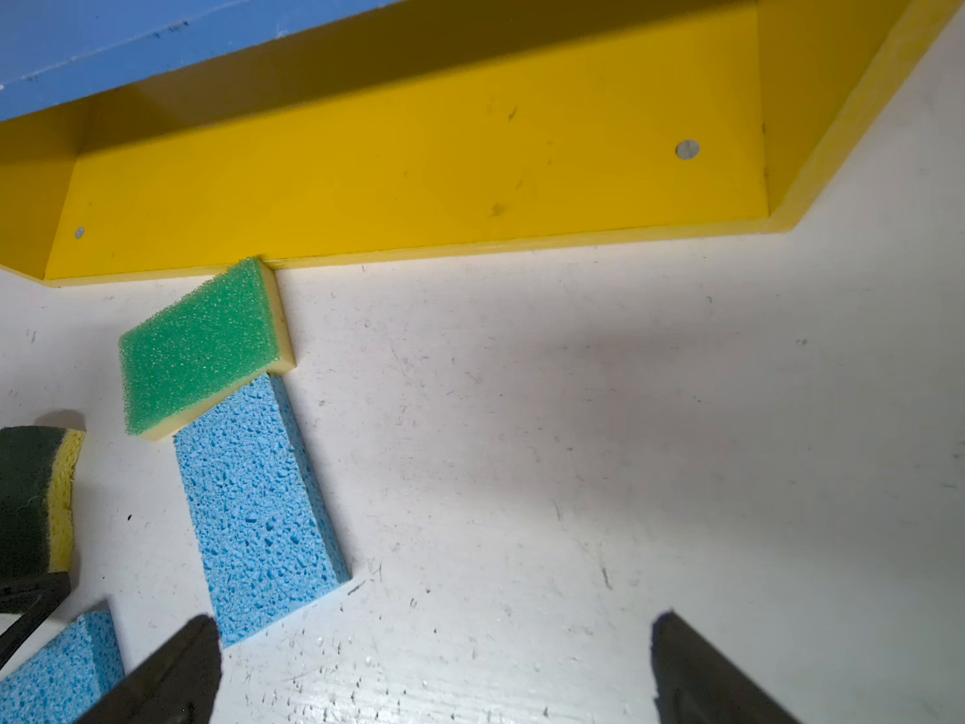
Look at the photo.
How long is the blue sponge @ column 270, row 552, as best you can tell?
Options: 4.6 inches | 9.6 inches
4.6 inches
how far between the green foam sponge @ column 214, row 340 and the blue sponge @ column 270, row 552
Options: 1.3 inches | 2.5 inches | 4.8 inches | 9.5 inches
4.8 inches
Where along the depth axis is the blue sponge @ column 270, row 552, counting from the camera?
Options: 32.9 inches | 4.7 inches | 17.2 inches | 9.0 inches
9.0 inches
